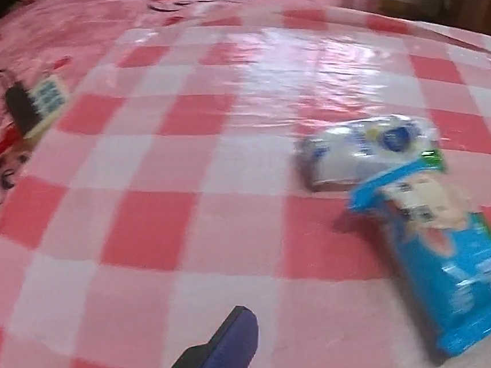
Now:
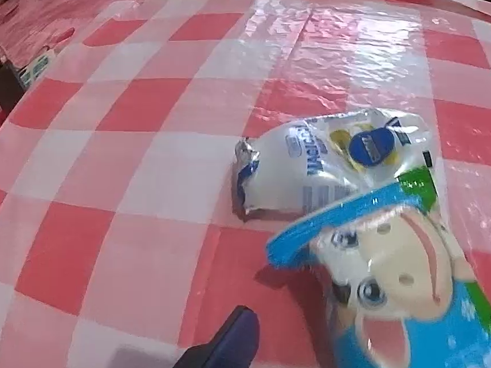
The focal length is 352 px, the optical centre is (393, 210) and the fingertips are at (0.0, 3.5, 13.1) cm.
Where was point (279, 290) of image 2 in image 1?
[349, 234]
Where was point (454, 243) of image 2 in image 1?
[463, 191]
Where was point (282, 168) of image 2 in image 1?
[342, 152]
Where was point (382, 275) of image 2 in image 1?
[429, 204]
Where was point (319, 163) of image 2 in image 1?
[366, 149]
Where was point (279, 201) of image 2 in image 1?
[340, 175]
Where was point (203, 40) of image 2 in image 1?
[233, 65]
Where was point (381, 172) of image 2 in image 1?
[405, 155]
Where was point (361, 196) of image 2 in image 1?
[399, 167]
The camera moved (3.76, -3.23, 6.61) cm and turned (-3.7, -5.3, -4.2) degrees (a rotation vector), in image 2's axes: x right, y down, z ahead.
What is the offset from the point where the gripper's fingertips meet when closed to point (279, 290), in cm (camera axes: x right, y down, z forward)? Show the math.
Match in image 1: (349, 234)
Lens distortion: small
Corrected for the turn = (349, 234) rotated by (3.7, 5.3, 4.2) degrees = (381, 209)
Disparity in x = 381 − 279 = 102 px
Pixels from centre = 381 − 393 = -12 px
Depth = (focal length × move right − pixels from centre × move ahead) ÷ disparity = (352 × 3.76 − (-12) × 6.61) ÷ 102 = (1323.52 − (-79.32)) ÷ 102 = 1402.84 ÷ 102 = 13.8 cm
Right of the camera ≈ -4.7 cm
Down from the camera ≈ 3.3 cm
From the fingertips = (right, down, depth) − fingertips = (-4.7, 3.3, 13.8) − (0.0, 3.5, 13.1) = (-4.7, -0.2, 0.7) cm
Would closing now pinch that exact spot? maybe
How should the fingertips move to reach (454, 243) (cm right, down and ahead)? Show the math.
Match in image 1: (463, 191)
Lens distortion: small
Corrected for the turn = (463, 191) rotated by (3.7, 5.3, 4.2) degrees = (500, 174)
Disparity in y = 174 − 243 = -69 px
Pixels from centre = 174 − 210 = -36 px
Depth = (focal length × move down − pixels from centre × move ahead) ÷ disparity = (352 × (-3.23) − (-36) × 6.61) ÷ (-69) = (-1136.96 − (-237.96)) ÷ (-69) = -899 ÷ (-69) = 13.0 cm
Right of the camera = (x − centre x) × depth ÷ focal length = (454 − 393) × 13.0 ÷ 352 = 2.3 cm
Down from the camera = (y − centre y) × depth ÷ focal length = (243 − 210) × 13.0 ÷ 352 = 1.2 cm
From the fingertips = (right, down, depth) − fingertips = (2.3, 1.2, 13.0) − (0.0, 3.5, 13.1) = (2.3, -2.3, -0.1) cm
Would closing now pinch that exact spot? no
